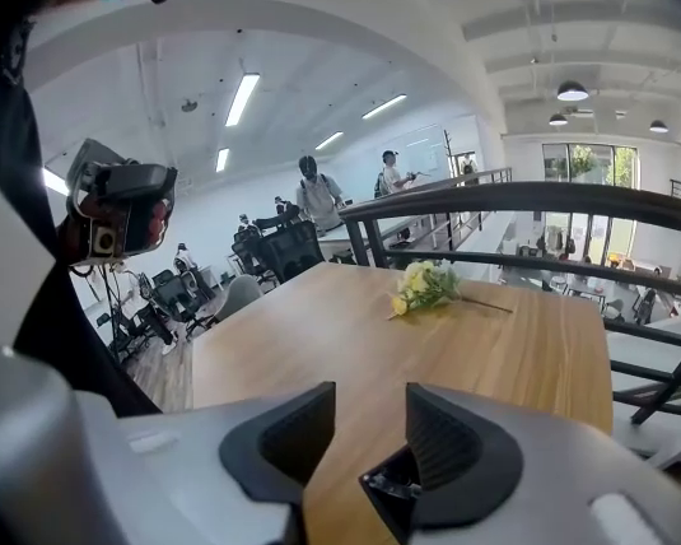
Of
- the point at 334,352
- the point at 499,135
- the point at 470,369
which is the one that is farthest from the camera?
the point at 499,135

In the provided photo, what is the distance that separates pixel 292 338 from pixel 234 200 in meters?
5.65

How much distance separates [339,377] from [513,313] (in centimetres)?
40.2

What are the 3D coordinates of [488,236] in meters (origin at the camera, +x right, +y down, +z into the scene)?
(2.206, -0.593, 2.395)

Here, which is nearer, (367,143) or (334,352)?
(334,352)

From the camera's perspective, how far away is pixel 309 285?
34.38 inches

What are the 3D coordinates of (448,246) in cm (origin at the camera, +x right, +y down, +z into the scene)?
(111.2, -28.7, 179.8)

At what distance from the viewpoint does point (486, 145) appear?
3.37m

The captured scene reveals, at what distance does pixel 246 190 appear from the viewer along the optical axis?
504.1 cm

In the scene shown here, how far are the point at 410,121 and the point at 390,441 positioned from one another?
18.947 ft

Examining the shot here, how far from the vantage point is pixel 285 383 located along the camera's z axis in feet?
1.26

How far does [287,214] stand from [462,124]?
4666 millimetres

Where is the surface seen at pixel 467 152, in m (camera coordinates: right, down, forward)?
(2.861, -2.898, 3.539)

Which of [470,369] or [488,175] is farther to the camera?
[488,175]

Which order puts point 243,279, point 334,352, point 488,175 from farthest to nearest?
point 488,175 → point 243,279 → point 334,352

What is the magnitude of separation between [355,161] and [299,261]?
4.99 metres

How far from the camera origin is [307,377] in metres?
0.38

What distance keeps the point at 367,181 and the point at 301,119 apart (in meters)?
2.42

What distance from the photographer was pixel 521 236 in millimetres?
4775

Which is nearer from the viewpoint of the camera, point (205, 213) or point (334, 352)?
point (334, 352)

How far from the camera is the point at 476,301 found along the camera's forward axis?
0.39m

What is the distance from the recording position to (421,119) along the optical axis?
3.79 meters

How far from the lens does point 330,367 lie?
0.39m
